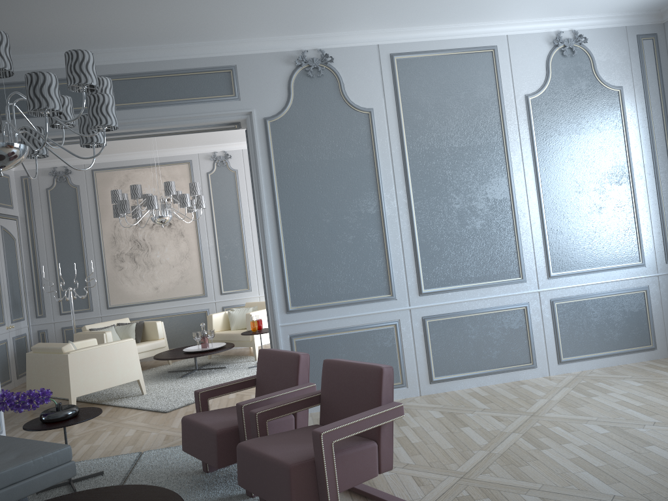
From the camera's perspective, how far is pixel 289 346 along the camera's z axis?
4.22m

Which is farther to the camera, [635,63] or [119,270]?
[119,270]

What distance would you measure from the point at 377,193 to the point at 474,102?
105 cm

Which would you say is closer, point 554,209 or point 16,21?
point 16,21

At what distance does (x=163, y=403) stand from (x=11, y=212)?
3.80 m

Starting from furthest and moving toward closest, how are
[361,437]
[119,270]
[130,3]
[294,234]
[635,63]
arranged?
[119,270] > [635,63] > [294,234] > [130,3] > [361,437]

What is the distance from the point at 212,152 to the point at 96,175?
5.02 feet

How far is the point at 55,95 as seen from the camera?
6.96ft

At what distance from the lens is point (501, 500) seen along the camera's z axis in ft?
8.19

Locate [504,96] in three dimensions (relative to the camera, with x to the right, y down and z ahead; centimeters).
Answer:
(132, -111, 448)

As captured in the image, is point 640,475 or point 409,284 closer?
point 640,475

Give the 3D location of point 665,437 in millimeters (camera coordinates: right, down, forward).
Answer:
(1704, 1014, 2978)

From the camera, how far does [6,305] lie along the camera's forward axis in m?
6.83

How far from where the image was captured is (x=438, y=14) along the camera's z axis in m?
4.13

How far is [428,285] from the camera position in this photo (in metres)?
4.36

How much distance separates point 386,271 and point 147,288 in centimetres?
438

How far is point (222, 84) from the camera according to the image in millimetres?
4212

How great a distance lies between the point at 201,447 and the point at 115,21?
262 centimetres

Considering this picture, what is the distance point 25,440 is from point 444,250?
9.72 feet

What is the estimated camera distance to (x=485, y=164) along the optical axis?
4.44 metres

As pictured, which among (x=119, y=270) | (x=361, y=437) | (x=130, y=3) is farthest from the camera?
(x=119, y=270)

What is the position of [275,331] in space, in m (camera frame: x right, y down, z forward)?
(-0.43, 0.67, 4.22)

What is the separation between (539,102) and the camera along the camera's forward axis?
4514 mm
